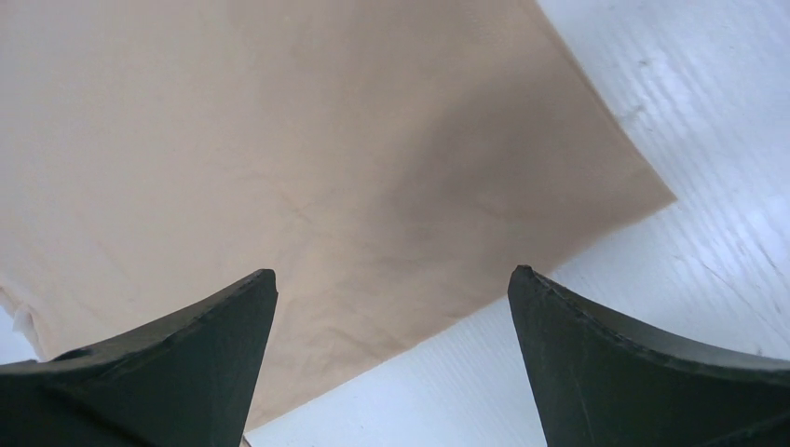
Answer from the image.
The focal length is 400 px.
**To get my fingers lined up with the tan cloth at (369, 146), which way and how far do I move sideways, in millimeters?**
left by 13 millimeters

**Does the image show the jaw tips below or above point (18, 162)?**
below

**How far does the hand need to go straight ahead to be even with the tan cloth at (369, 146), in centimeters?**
around 11 centimeters

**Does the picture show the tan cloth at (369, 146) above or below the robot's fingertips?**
above

